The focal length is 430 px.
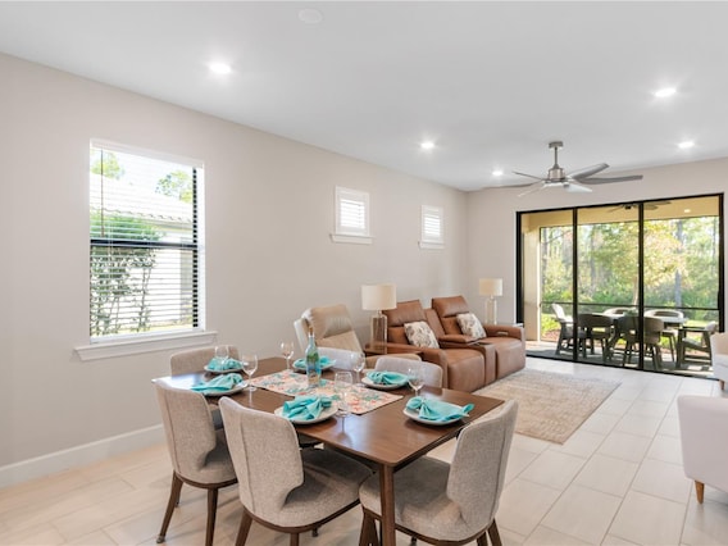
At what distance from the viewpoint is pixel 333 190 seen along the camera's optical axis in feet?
16.7

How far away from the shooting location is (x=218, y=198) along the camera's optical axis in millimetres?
3960

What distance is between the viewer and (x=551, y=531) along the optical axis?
231 cm

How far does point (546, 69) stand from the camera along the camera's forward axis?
296cm

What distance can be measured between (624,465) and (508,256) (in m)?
4.42

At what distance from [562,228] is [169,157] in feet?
18.5

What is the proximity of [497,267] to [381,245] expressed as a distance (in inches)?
99.6

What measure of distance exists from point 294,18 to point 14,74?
197 centimetres

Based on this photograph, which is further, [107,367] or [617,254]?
[617,254]

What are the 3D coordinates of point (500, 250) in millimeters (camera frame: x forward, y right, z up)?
(7207, 2305, 377)

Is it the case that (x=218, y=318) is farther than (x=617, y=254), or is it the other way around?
(x=617, y=254)

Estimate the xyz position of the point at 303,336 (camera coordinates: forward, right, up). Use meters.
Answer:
(4.18, -0.58, -0.61)

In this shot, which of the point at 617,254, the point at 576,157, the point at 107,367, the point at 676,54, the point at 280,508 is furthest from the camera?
the point at 617,254

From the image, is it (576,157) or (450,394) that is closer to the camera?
(450,394)

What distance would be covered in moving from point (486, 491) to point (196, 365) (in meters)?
2.03

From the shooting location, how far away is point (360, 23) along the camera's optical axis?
2.45 metres

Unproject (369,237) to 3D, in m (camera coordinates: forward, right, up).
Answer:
(5.51, 0.08, 0.45)

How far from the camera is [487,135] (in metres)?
4.40

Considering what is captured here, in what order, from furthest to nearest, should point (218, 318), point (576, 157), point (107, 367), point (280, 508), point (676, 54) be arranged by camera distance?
point (576, 157)
point (218, 318)
point (107, 367)
point (676, 54)
point (280, 508)

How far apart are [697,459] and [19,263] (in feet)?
14.5

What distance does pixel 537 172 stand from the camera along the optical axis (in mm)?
5953

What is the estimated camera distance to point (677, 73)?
117 inches

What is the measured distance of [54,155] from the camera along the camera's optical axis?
3065 mm
